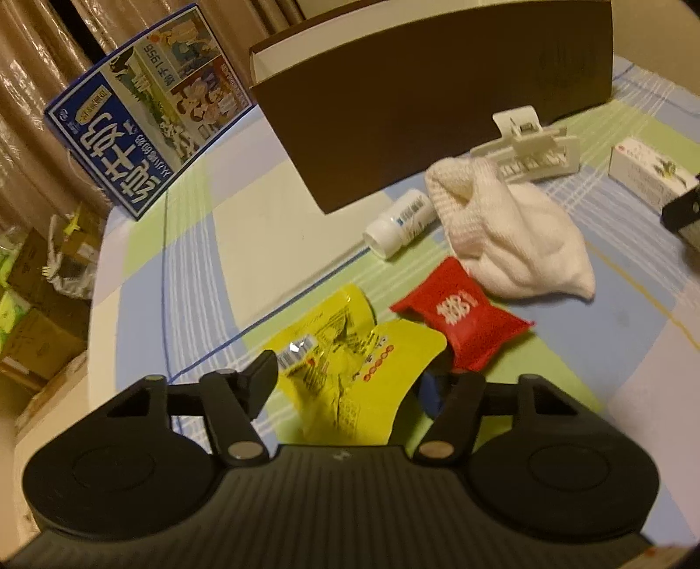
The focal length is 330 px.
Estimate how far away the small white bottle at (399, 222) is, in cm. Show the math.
Real size ≈ 2.5 cm
Opposite edges: (387, 209), (413, 239)
Size in the image = √((413 - 387)² + (239 - 209)²) = 40 px
Depth = focal length × real size / size in the image = 330 × 2.5 / 40 = 20.6 cm
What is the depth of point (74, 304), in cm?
80.6
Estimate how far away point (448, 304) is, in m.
0.15
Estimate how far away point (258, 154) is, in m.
0.37
